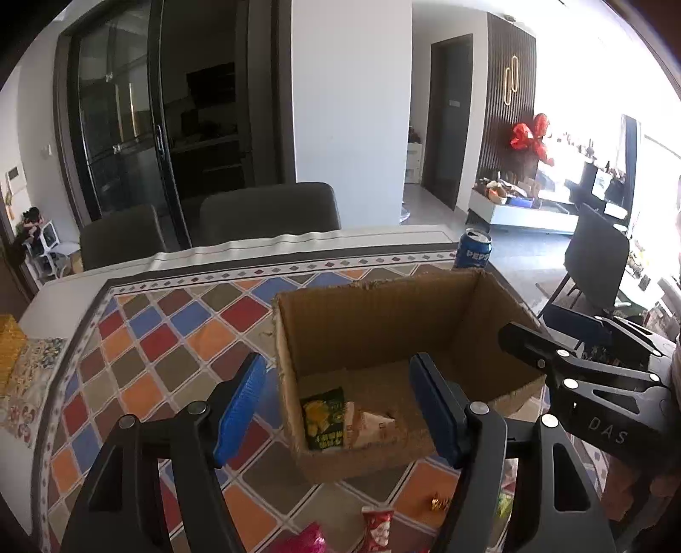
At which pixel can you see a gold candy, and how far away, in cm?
(439,504), 19.2 cm

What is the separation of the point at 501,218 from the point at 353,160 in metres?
1.58

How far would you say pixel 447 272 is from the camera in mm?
259

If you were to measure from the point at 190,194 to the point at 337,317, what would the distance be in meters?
3.51

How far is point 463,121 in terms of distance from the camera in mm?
2236

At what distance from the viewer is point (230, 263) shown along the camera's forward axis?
1.785 ft

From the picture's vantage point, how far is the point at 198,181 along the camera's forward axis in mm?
2820

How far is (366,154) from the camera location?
1.23 meters

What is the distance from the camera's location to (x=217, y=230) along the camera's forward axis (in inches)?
24.29

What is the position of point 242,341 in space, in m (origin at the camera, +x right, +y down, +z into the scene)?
(-0.145, 0.080, 0.378)

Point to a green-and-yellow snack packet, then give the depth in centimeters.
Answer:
[324,419], 26.6 centimeters

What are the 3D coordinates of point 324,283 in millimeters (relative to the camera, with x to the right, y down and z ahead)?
(-25, -10, 487)

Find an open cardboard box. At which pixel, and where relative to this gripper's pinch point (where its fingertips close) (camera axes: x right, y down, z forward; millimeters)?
(383,323), offset (50, 2, 151)

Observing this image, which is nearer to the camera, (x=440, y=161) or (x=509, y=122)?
(x=509, y=122)

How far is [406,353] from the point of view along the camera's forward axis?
33.3 cm

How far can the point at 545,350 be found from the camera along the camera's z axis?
0.330 ft

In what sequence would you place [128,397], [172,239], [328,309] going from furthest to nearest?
[172,239], [128,397], [328,309]

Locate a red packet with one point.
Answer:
(377, 528)

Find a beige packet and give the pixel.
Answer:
[375, 427]

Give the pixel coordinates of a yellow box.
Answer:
[11,353]

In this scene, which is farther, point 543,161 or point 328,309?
point 543,161

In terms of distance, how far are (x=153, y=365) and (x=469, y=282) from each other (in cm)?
46.3

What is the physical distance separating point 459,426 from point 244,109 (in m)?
1.63
